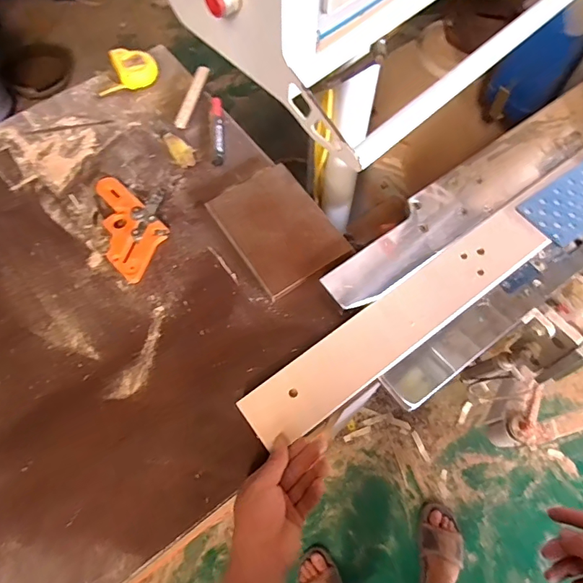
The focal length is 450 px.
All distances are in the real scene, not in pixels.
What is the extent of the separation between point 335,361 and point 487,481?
102.7cm

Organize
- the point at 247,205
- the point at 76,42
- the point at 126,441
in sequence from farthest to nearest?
the point at 76,42 > the point at 247,205 > the point at 126,441

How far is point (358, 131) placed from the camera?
0.68 m

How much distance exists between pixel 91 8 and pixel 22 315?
207.4cm

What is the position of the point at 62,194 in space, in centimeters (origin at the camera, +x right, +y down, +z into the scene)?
(-36.4, -15.4, 71.1)

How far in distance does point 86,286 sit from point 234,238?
0.733 feet

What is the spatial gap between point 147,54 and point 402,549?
4.453 feet

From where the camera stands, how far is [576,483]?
4.336 ft

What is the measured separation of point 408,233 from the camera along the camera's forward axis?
2.100ft

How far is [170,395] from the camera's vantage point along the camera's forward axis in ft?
1.92

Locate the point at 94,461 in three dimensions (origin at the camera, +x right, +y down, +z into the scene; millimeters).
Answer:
(-242, 208, 551)

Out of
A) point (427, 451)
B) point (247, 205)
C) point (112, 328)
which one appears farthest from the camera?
point (427, 451)

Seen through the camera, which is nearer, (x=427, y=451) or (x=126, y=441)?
(x=126, y=441)

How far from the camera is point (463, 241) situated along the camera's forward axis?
63.6cm

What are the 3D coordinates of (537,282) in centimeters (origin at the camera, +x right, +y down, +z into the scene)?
(34.7, -1.3, 63.2)

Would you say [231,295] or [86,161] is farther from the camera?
[86,161]

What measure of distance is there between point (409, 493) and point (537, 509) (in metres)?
0.37

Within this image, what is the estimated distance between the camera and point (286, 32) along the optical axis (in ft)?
1.19

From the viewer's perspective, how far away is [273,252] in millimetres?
646

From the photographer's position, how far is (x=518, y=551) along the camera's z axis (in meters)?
1.24

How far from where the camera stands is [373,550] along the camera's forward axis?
125.3 cm

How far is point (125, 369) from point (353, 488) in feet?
3.13
